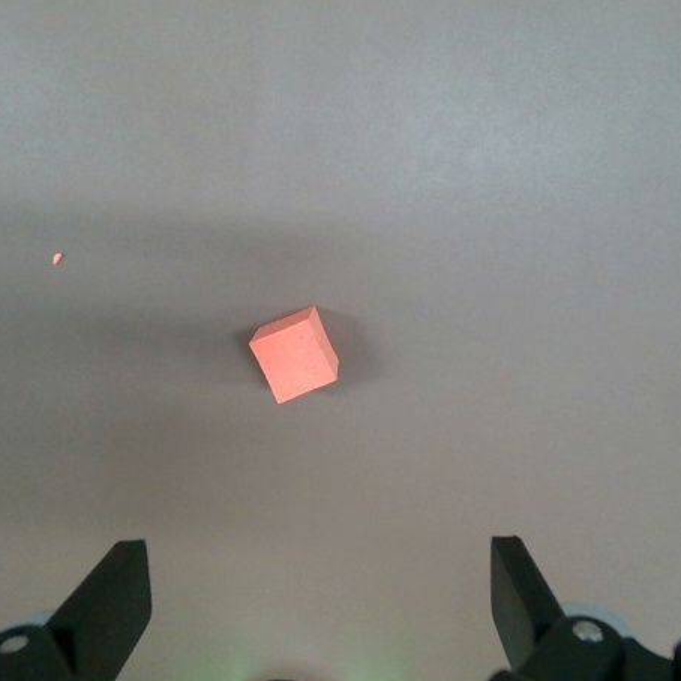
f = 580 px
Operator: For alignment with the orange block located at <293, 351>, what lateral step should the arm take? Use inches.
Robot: Left by 1.8 inches.
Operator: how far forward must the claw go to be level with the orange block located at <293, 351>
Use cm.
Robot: Approximately 35.8 centimeters.
